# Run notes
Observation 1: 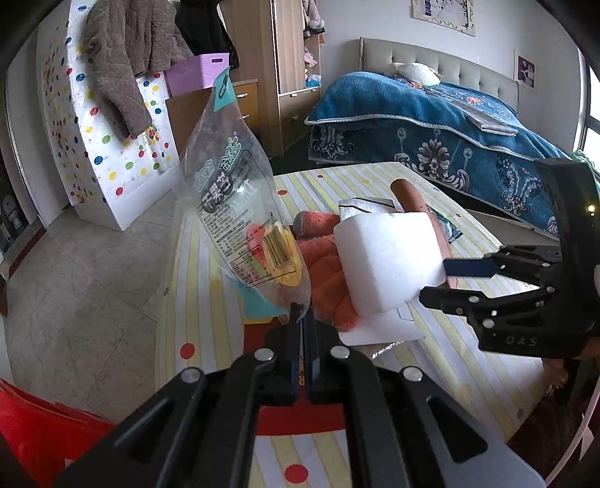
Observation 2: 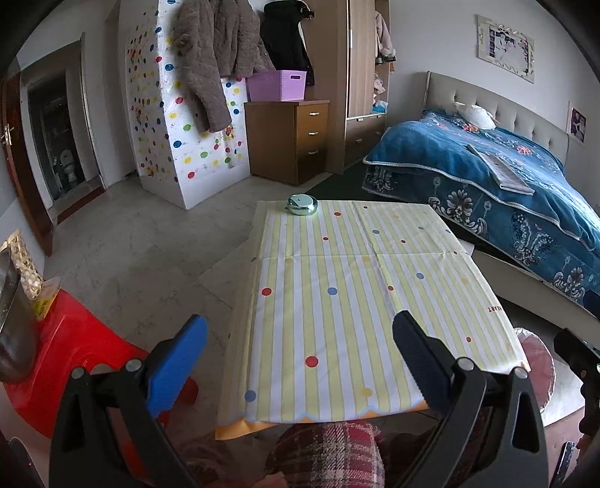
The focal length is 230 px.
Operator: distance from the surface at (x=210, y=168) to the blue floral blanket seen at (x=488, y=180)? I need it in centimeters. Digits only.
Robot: 148.3
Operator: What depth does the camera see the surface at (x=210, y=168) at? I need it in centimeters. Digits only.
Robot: 137.1
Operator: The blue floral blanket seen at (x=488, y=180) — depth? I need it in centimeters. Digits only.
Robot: 46.6
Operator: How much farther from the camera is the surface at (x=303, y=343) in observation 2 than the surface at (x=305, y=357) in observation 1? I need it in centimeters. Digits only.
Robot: 19.7
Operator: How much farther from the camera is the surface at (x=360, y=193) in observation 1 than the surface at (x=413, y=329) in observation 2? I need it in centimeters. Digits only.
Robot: 24.4
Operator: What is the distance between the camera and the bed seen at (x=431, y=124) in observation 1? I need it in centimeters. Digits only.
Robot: 39.4
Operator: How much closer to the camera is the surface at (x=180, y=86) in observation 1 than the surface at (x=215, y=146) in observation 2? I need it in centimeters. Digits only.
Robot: 35.5
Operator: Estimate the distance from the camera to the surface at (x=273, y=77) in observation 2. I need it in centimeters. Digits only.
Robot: 113.6
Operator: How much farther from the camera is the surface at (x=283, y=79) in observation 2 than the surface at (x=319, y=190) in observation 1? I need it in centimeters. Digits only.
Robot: 78.0
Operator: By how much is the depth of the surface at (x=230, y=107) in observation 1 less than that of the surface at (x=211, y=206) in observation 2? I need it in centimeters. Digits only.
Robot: 130.2
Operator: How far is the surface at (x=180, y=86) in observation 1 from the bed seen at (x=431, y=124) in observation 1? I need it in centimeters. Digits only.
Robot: 135.9
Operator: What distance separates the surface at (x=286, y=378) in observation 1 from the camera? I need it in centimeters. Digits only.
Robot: 6.8
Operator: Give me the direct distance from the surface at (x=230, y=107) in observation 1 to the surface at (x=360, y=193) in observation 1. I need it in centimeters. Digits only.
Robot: 27.1
